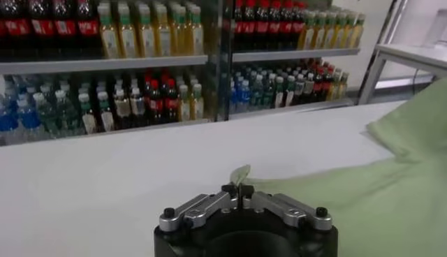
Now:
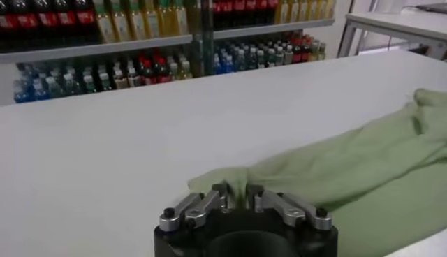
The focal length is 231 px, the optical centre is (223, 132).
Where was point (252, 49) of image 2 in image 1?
[271, 75]
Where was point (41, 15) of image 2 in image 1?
[34, 22]
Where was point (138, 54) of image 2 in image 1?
[144, 72]
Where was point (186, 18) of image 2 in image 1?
[203, 37]
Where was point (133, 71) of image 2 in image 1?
[136, 92]
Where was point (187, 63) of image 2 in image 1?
[199, 86]
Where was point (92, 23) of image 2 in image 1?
[95, 35]
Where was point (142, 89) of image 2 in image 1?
[150, 133]
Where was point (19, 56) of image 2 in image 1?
[5, 68]
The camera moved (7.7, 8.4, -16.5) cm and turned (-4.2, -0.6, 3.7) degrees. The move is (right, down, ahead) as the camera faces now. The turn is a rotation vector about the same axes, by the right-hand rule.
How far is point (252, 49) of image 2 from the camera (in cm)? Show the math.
In image 1: (271, 75)
Lens distortion: small
With the camera's turn undone = (271, 75) rotated by (4.2, 0.6, -3.7) degrees = (270, 53)
Parallax in x = 270 - 252 = 18 px
Pixels from centre = 270 - 223 = 47 px
Depth = (focal length · move right - pixels from centre · move ahead) / parallax = (231 · 7.7 - 47 · (-16.5)) / 18 = (1778.7 - (-775.5)) / 18 = 2554.2 / 18 = 141.9 cm
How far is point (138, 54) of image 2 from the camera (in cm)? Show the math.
In image 1: (144, 72)
Lens distortion: small
With the camera's turn undone = (144, 72) rotated by (4.2, 0.6, -3.7) degrees = (141, 59)
Parallax in y = 59 - 54 = 5 px, too small to triangulate
Depth ≈ 130.7 cm
